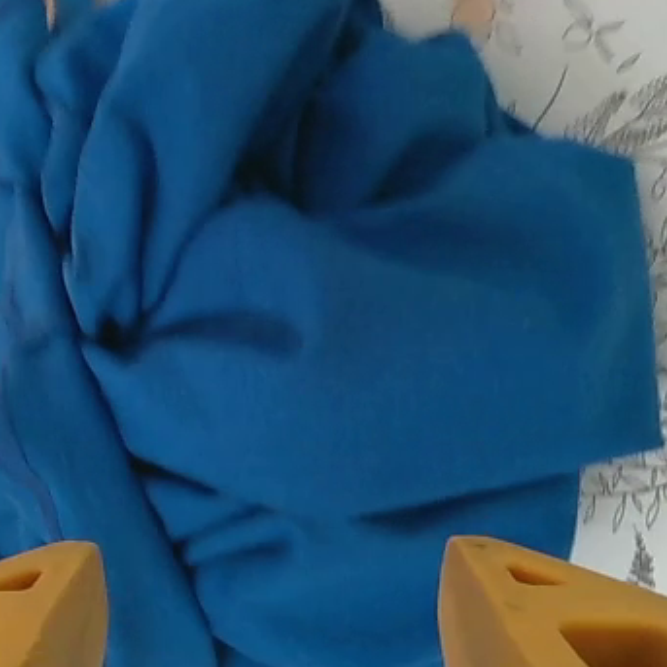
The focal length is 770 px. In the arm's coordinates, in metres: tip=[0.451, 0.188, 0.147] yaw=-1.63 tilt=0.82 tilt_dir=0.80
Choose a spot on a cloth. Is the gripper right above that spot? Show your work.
Cloth: pixel (238, 306)
Where the gripper would land: (506, 484)
Error right in the picture ≈ -0.044 m
Error up in the picture ≈ 0.035 m
Picture right, in the arm's axes = (cos(yaw), sin(yaw)) = (cos(-1.63), sin(-1.63)) = (-0.059, -0.998)
Picture up, in the arm's axes = (-sin(yaw), cos(yaw)) = (0.998, -0.059)
Move = error right * picture right + error up * picture up = -0.044 * (-0.059, -0.998) + 0.035 * (0.998, -0.059) = (0.038, 0.042) m
New position = tip + move = (0.451, 0.188) + (0.038, 0.042) = (0.489, 0.230) m
Distance to move = sqrt(0.038^2 + 0.042^2) = 0.057 m
Lined up (within 0.02 m)? 0.057 >= 0.02, so no
